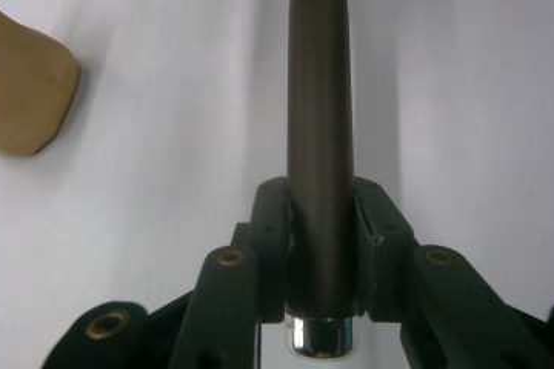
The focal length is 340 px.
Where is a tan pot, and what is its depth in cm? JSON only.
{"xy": [19, 68], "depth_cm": 17.7}
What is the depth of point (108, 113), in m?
0.199
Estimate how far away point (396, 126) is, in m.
0.147
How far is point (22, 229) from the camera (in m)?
0.186
